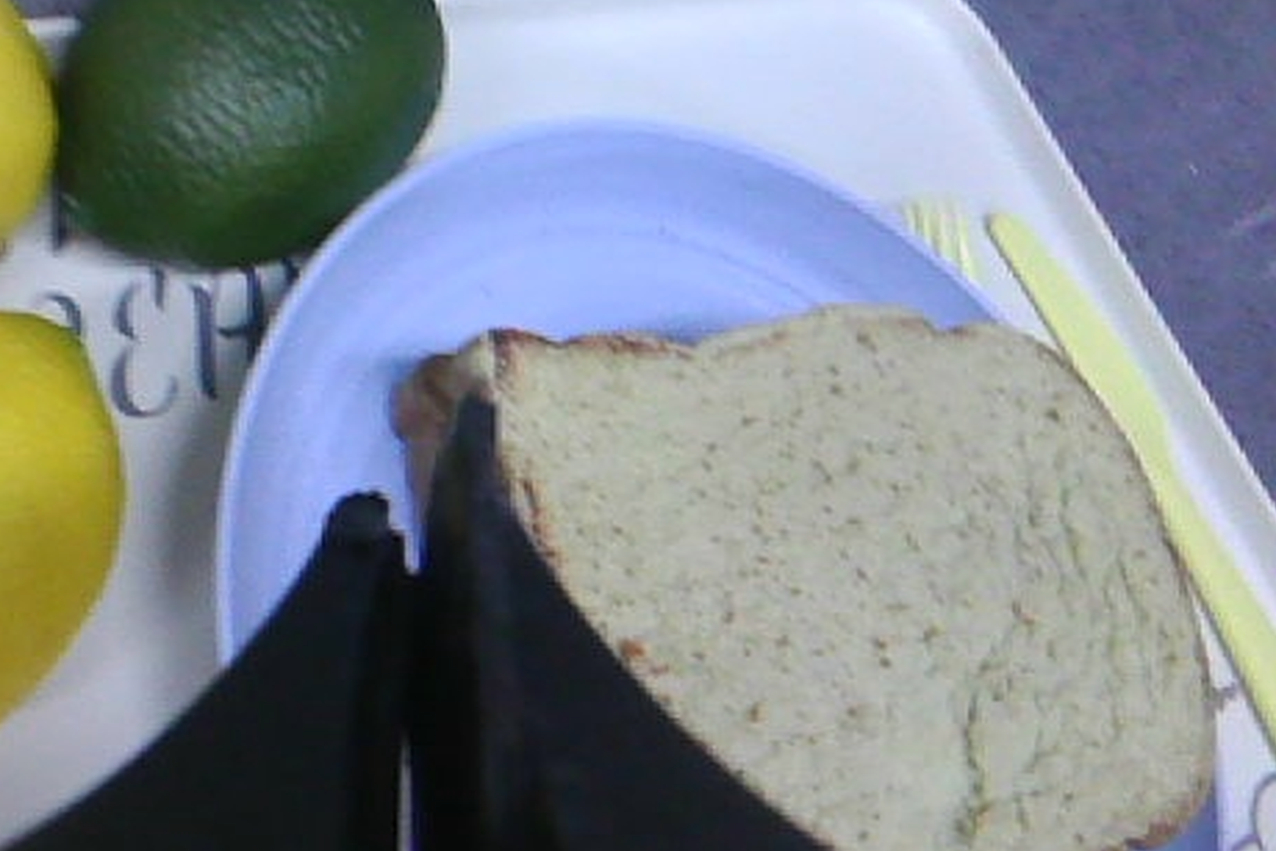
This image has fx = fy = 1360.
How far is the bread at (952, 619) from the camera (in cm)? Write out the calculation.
Real size ≈ 13.3 cm
Endpoints: (665, 341), (1172, 833)
Size in pixels = sqrt((1172 - 665)^2 + (833 - 341)^2) = 706 px
Distance from the camera = focal length * real size / size in pixels = 1360 * 13.3 / 706 = 25.6 cm
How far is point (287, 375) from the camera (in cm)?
27.0
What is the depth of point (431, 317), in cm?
31.1
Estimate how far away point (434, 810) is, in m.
0.100
